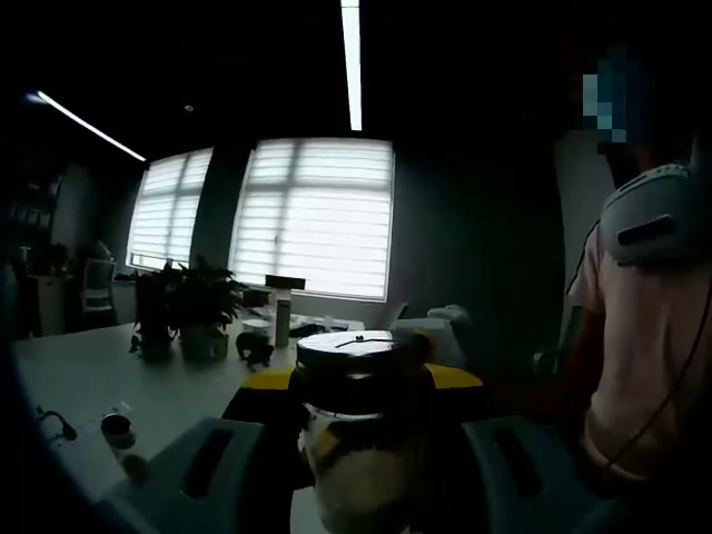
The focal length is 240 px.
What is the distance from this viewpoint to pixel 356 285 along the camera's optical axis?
7.645ft

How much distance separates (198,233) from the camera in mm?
2312

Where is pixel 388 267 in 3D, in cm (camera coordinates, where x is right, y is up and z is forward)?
(24.5, -3.0, 226.6)

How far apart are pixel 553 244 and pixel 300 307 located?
284.2 cm

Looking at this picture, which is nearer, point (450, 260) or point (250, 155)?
point (450, 260)

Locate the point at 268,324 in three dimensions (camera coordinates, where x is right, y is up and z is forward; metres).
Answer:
(-0.444, -0.280, 1.010)

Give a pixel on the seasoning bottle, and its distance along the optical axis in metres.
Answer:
(356, 429), 0.074 metres

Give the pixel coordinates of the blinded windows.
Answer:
(317, 217)

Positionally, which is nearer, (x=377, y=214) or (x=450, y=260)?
(x=450, y=260)

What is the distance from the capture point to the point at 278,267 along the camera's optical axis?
2.340 metres

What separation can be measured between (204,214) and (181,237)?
492 millimetres

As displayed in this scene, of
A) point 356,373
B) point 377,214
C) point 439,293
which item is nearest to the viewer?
point 356,373

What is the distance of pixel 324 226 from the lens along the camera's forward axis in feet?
7.772

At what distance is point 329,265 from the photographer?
92.30 inches

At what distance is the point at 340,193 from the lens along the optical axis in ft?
7.856

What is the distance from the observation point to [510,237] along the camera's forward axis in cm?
205.3

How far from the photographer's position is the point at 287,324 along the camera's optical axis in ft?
3.299

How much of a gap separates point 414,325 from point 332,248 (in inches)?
86.90

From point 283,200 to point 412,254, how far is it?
4.865 feet
